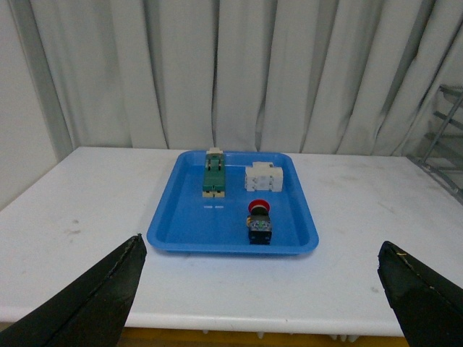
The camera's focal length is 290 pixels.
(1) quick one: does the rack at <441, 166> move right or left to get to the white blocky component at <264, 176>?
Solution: Left
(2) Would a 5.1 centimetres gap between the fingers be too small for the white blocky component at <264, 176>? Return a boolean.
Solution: True
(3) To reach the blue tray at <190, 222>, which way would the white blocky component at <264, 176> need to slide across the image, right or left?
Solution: Left
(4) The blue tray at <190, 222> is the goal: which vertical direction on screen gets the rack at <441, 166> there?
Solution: Down
